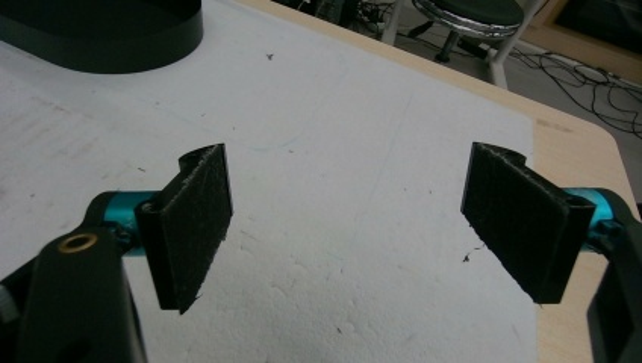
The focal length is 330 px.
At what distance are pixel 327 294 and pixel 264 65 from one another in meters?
0.238

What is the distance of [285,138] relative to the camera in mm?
271

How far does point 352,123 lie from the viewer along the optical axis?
299 millimetres

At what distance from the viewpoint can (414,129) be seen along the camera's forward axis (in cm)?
30.9

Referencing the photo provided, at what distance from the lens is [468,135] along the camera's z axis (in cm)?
31.7

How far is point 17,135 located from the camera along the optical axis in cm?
22.6

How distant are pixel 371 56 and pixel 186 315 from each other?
32.8 centimetres

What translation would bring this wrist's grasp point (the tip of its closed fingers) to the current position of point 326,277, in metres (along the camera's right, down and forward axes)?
(-0.005, 0.050, 0.088)

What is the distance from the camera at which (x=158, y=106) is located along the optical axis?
268 mm

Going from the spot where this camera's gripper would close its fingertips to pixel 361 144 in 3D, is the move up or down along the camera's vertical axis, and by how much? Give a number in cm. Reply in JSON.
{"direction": "up", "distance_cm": 4.1}

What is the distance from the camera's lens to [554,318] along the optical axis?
210mm

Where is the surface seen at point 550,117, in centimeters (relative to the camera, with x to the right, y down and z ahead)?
(26.2, -7.4, 37.1)

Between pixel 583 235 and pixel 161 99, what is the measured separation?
0.289m

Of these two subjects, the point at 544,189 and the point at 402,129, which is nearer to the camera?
the point at 544,189

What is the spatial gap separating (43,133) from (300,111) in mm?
192

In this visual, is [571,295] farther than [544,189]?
Yes

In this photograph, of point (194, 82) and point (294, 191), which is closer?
point (294, 191)

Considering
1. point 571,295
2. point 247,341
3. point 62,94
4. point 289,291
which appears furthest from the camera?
point 62,94

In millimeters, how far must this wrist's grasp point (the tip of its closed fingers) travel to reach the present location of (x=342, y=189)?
135

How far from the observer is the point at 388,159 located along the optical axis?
276 millimetres

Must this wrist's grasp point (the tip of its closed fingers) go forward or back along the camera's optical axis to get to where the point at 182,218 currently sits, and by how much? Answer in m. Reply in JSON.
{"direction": "back", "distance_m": 0.034}

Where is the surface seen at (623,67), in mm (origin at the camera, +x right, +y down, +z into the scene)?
(1792, -681, 1931)

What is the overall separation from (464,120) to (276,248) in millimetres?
239

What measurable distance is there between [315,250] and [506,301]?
0.128 m

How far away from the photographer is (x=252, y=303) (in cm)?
18.3

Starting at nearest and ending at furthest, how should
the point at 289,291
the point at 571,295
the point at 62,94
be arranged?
the point at 289,291
the point at 571,295
the point at 62,94

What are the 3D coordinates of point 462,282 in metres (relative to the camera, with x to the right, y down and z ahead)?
(0.094, 0.065, 0.215)
